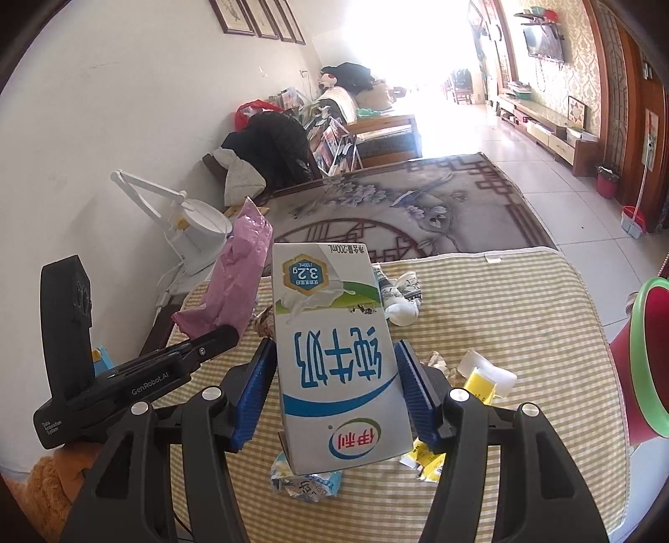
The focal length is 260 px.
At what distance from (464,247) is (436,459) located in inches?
12.65

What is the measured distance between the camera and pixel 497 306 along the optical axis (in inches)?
11.59

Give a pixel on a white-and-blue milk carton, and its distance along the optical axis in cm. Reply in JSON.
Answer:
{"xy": [335, 347], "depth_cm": 10.9}

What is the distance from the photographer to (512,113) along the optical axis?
2.145m

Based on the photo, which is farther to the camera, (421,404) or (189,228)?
(189,228)

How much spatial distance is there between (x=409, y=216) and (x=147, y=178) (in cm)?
69.6

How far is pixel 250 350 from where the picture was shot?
0.383m

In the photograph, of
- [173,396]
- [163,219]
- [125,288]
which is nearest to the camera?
[173,396]

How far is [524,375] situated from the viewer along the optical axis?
0.224 meters

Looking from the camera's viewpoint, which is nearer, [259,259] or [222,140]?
[259,259]

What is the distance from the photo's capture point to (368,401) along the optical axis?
10.1 cm

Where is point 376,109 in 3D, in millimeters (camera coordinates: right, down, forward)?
(505, -2070, 2557)

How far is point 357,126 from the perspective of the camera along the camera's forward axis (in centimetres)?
175.5

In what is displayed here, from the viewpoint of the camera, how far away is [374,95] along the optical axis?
8.305ft

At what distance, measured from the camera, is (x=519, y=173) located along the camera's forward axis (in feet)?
5.416

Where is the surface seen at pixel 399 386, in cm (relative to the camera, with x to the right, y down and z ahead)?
(2.9, 4.7, 10.5)

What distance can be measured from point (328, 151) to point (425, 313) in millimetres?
1320

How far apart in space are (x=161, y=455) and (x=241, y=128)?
1.184 m

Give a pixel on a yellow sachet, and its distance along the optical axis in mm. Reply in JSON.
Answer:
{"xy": [485, 382], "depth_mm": 201}
